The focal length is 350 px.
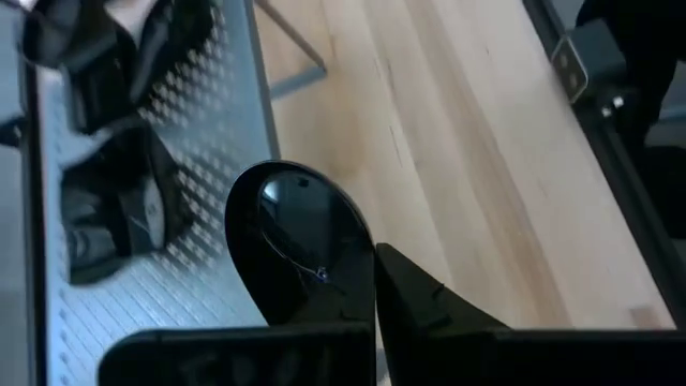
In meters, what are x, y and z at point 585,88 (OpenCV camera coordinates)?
(0.208, -0.094, 0.298)

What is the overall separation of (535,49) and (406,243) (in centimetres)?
24.9

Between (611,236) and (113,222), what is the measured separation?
410 millimetres

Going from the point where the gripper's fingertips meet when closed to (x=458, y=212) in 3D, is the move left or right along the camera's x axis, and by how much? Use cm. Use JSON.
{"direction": "right", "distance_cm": 10.7}

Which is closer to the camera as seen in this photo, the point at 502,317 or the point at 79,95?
the point at 79,95

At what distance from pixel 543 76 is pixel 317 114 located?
256mm

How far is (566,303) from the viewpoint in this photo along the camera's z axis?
0.31 metres

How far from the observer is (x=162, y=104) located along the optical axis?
259mm

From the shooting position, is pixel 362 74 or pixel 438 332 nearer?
pixel 438 332

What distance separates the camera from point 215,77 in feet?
0.79

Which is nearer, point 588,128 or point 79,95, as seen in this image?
point 79,95

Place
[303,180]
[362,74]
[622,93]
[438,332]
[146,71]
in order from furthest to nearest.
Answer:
1. [362,74]
2. [622,93]
3. [146,71]
4. [303,180]
5. [438,332]

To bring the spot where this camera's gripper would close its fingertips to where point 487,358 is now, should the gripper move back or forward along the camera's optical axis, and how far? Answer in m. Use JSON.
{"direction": "back", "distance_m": 0.070}

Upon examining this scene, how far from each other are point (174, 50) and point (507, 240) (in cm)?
33.3

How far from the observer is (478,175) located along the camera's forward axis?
361 millimetres

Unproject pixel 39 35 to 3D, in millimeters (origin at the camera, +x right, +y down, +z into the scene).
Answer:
(-263, -137, 295)

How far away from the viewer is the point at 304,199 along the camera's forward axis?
5.07 inches

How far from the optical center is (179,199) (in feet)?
0.80

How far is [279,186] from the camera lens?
132 millimetres

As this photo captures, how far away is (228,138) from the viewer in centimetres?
22.9

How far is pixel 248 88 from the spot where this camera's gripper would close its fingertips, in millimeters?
166

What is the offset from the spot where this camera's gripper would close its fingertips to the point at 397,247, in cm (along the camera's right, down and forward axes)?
(4.5, 3.5, 26.4)

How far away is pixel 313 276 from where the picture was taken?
13.0 cm

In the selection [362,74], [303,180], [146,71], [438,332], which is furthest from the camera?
[362,74]

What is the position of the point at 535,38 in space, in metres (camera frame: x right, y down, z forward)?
(0.204, -0.170, 0.369)

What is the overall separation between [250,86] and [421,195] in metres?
0.22

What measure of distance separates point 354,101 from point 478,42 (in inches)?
6.15
